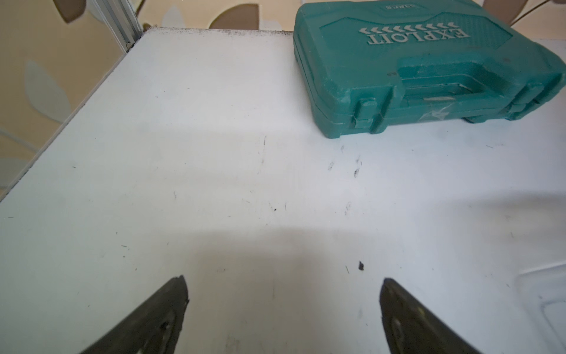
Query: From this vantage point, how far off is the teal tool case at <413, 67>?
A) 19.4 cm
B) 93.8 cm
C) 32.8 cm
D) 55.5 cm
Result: A) 19.4 cm
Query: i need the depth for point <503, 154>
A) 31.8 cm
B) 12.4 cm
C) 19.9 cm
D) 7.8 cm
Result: C) 19.9 cm
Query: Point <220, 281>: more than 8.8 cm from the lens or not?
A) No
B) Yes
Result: B) Yes
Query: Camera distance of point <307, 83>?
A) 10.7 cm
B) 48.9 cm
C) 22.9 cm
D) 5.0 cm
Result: C) 22.9 cm
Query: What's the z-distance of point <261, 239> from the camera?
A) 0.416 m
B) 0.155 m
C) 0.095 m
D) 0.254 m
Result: B) 0.155 m
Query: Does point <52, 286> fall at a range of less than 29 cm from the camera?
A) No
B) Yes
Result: B) Yes
